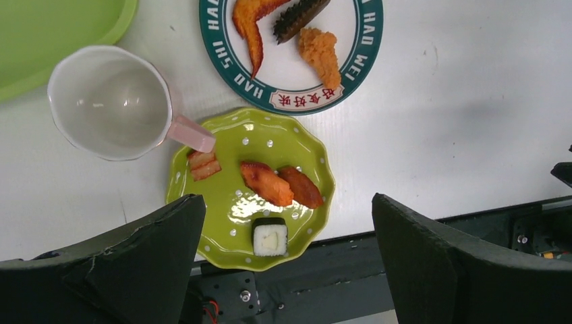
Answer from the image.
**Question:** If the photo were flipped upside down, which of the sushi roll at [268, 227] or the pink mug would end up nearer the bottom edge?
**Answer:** the pink mug

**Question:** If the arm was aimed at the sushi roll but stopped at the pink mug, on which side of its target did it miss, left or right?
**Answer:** left

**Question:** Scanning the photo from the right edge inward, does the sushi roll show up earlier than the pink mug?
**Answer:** yes

